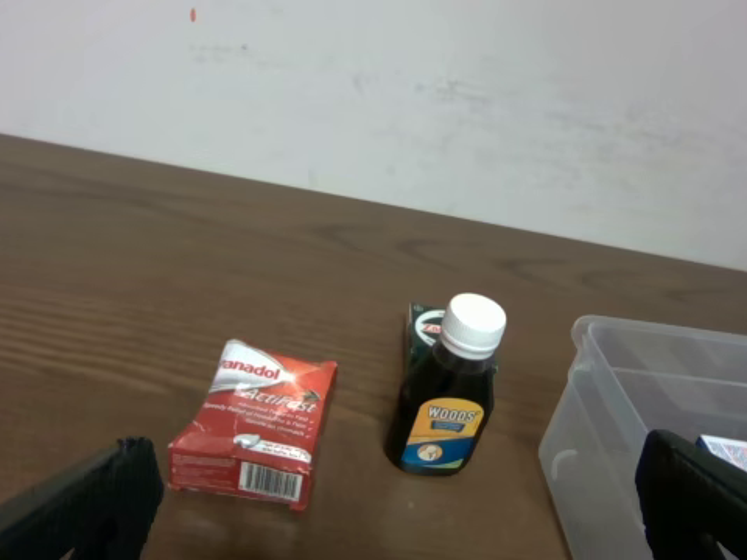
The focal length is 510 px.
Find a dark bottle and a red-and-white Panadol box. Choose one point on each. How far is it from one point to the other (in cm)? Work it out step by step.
Dark bottle: at (447, 389), depth: about 25.8 cm
Red-and-white Panadol box: at (243, 450), depth: about 24.6 cm
Difference in the image plane: about 10.5 cm
Depth difference = 25.8 - 24.6 = 1.2 cm
Distance = sqrt(difference in the image plane^2 + depth difference^2) = sqrt(10.5^2 + 1.2^2) = 10.6 cm
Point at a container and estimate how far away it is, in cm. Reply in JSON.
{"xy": [691, 381], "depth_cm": 31.7}
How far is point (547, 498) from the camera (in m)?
0.30
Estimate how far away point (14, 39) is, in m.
0.51
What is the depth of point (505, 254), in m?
0.57
